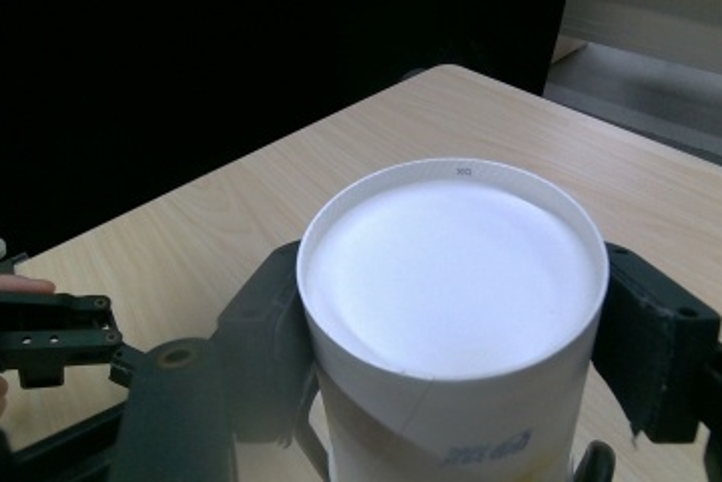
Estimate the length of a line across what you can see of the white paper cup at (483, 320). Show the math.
True size ≈ 4.6 cm
Edge pixels: (309, 320), (596, 320)
Size in pixels = 596 - 309 = 287 px
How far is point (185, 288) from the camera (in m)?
0.337
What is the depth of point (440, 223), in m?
0.088
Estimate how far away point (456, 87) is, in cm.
53.0
